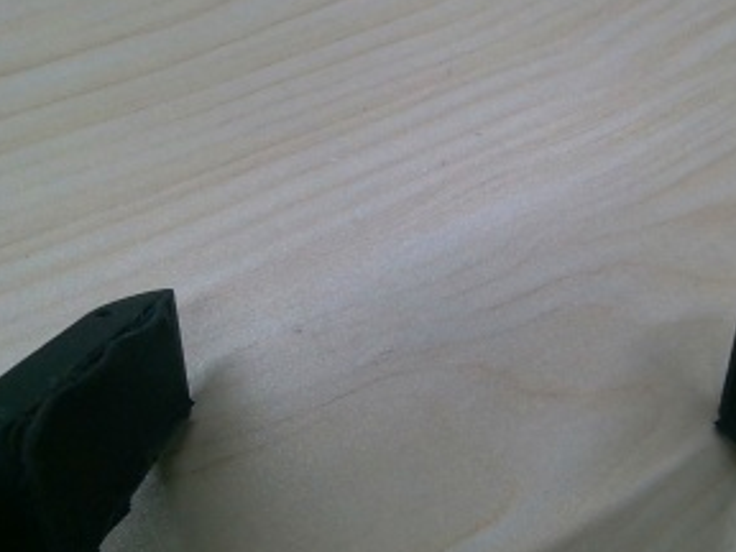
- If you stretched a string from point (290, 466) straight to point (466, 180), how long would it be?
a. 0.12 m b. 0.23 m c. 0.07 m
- c. 0.07 m
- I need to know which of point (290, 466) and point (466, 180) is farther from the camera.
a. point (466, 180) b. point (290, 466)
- a. point (466, 180)
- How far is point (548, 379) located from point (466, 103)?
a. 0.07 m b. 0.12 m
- a. 0.07 m
